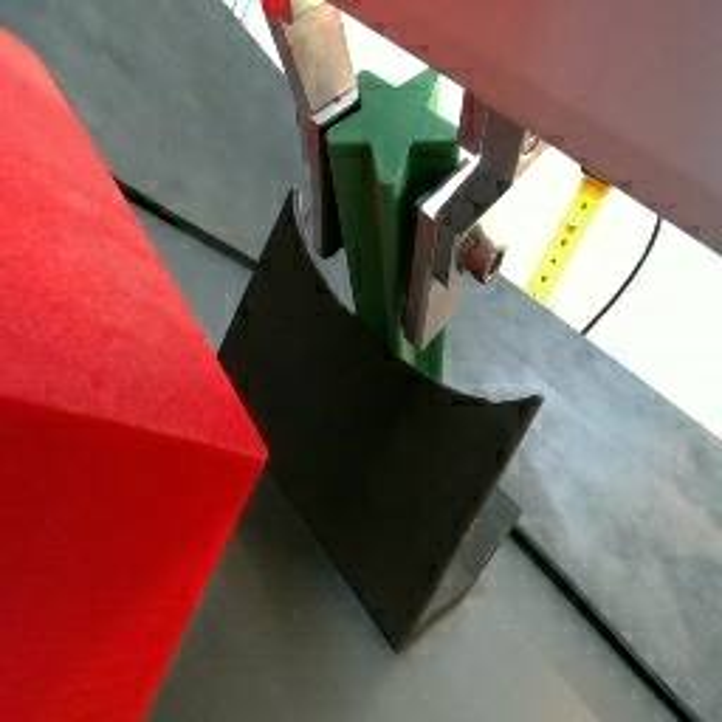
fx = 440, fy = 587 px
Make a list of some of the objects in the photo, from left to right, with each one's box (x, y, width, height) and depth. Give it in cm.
red block: [0, 31, 265, 691], 4.4 cm
black curved plastic part: [220, 192, 322, 457], 14.9 cm
yellow perforated strip: [525, 175, 84, 130], 52.3 cm

